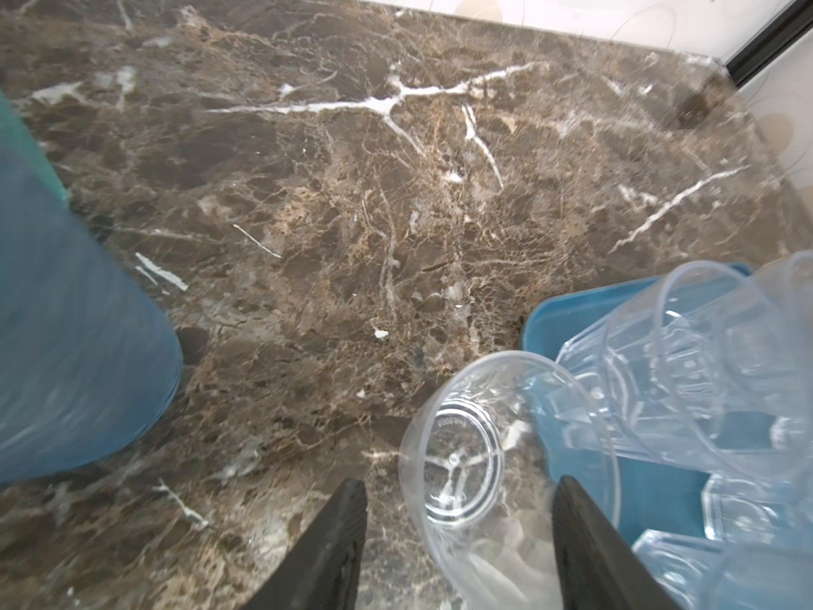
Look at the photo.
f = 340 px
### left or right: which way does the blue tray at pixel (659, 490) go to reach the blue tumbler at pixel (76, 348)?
left

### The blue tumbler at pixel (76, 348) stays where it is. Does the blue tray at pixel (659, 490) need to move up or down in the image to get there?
up

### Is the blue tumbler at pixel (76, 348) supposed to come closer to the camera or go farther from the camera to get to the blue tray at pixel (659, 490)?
farther

